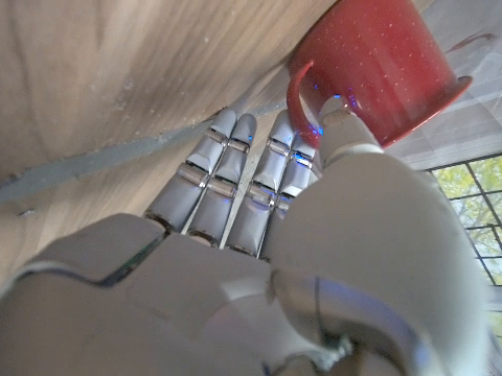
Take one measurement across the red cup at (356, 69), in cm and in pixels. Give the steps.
Real size ~ 7.3 cm
Edges: (320, 19), (405, 136)
Size in pixels = sqrt((405 - 320)**2 + (136 - 19)**2) = 145 px
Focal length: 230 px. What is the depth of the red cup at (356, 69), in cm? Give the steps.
Depth = focal length * real size / size in pixels = 230 * 7.3 / 145 = 11.6 cm
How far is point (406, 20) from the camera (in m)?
0.12
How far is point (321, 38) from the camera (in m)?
0.13
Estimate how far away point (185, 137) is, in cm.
15.5
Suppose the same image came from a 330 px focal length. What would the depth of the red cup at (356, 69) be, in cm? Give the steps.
Depth = focal length * real size / size in pixels = 330 * 7.3 / 145 = 16.6 cm
